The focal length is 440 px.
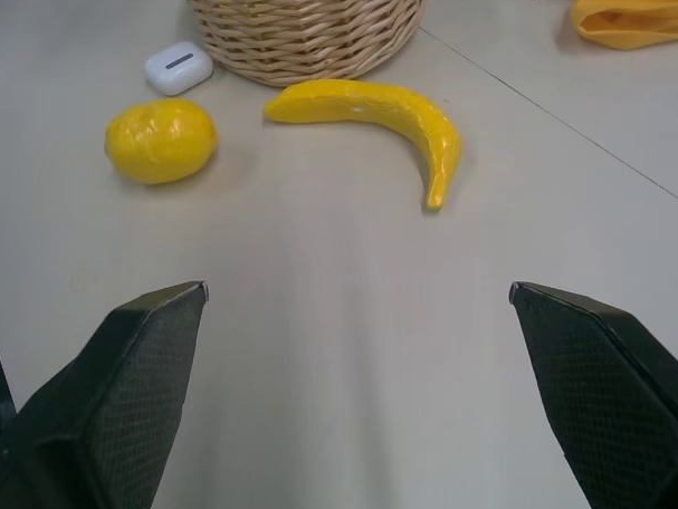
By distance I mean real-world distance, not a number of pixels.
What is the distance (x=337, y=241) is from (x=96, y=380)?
0.733ft

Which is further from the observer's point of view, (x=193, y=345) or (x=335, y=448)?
(x=335, y=448)

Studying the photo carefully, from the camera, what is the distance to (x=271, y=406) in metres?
0.225

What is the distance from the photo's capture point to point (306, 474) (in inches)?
8.17

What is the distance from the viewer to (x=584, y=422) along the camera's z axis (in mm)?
74

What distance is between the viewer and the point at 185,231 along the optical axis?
0.956ft

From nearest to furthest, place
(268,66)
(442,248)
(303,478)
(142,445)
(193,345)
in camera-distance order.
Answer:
(142,445) < (193,345) < (303,478) < (442,248) < (268,66)

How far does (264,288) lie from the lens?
10.39 inches

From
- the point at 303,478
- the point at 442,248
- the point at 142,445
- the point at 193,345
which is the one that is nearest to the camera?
the point at 142,445

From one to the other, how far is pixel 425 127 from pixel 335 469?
213 mm

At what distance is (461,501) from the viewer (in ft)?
0.646

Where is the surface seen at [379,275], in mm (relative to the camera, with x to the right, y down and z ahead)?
(24, 12, 264)

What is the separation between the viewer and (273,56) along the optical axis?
32.6 cm

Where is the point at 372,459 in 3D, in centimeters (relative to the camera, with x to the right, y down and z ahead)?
(1.6, 9.8, 21.1)

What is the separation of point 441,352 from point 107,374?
7.87 inches

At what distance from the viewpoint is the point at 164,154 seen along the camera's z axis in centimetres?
28.4

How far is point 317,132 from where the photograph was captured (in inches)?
13.15

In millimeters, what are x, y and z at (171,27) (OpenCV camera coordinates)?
(-159, -216, 416)

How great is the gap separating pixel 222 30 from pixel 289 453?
29.8 centimetres

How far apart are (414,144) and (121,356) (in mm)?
286

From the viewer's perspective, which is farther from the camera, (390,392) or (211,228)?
(211,228)

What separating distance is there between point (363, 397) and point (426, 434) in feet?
0.114

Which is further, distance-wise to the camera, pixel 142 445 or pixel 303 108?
pixel 303 108
